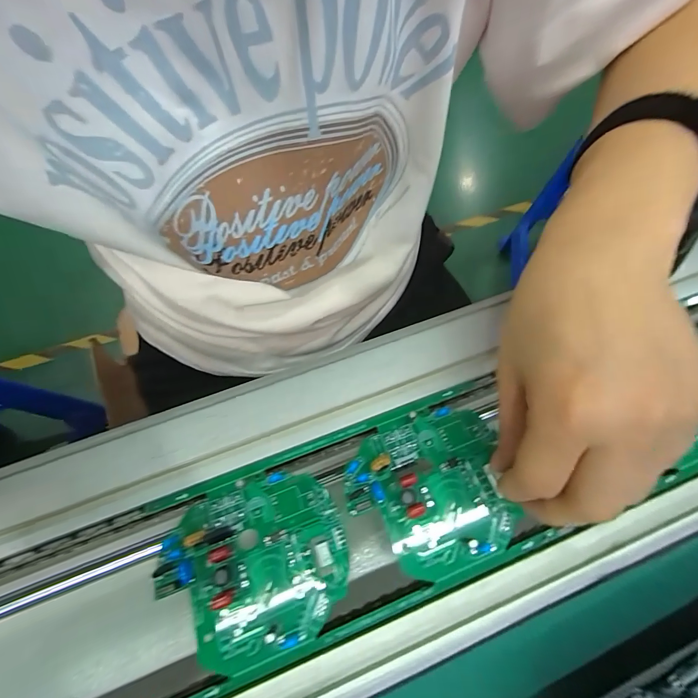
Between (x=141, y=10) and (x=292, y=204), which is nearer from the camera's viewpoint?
(x=141, y=10)

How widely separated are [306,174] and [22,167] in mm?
142

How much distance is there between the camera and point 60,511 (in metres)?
0.193

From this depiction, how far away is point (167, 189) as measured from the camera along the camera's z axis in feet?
0.586

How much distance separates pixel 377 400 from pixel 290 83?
6.63 inches

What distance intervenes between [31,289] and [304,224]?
1.440 meters

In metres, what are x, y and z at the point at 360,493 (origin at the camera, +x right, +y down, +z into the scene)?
(0.007, 0.082, 0.201)

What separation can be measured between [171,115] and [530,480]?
0.745 ft

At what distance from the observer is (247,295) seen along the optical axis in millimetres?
275

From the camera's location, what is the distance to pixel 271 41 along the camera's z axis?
0.153 metres

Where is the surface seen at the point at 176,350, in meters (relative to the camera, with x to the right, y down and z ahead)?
(-0.188, 0.001, 0.387)

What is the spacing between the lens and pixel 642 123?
179 millimetres

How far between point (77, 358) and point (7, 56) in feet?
4.609

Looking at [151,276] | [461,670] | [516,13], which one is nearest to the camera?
[461,670]

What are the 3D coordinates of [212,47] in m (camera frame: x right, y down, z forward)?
(-0.058, -0.127, 0.150)

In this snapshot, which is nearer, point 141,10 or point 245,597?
point 141,10

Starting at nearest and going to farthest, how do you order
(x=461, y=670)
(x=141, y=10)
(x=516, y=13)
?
(x=141, y=10) < (x=461, y=670) < (x=516, y=13)

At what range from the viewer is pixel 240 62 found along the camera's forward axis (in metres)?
0.156

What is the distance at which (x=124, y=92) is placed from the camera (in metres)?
0.151

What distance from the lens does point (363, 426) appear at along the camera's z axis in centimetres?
22.0

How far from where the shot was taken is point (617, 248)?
150 millimetres

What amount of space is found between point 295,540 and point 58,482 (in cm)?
13.7
